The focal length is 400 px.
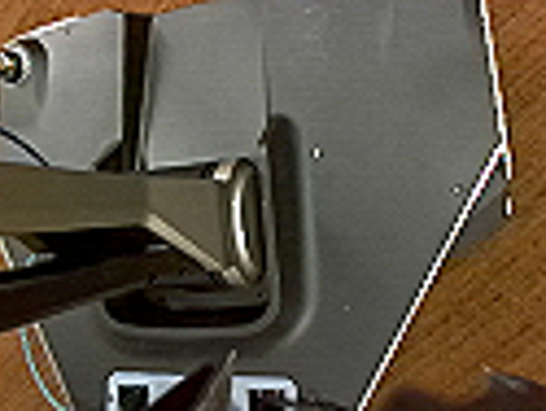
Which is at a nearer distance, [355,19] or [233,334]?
[233,334]

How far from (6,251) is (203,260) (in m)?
0.37

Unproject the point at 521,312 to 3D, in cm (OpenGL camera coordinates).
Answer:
(35.9, -15.5, -54.8)

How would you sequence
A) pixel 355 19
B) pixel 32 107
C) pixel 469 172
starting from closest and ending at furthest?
pixel 469 172
pixel 355 19
pixel 32 107

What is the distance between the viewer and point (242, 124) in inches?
19.22

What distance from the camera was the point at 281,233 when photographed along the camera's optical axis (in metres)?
0.40

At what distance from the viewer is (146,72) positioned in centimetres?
55.2

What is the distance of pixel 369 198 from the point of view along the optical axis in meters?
0.38

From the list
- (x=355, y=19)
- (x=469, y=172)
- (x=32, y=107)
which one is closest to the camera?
(x=469, y=172)

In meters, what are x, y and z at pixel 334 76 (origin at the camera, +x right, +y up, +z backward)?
(0.066, 0.139, -0.421)

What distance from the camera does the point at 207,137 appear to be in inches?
19.91

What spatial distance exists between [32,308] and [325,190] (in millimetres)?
264

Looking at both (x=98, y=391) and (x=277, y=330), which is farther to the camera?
(x=98, y=391)

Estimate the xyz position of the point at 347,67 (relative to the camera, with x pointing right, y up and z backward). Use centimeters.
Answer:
(7.9, 14.7, -41.6)

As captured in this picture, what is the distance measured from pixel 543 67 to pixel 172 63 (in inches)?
19.23

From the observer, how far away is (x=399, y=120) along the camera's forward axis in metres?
0.39

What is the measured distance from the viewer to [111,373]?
0.47 metres

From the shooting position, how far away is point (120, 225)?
9.71 inches

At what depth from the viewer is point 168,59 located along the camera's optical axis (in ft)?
1.81

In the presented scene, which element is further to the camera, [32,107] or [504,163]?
[32,107]

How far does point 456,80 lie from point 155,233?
0.32 m

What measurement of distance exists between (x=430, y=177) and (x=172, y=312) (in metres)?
0.32

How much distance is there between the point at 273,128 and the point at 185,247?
0.638ft
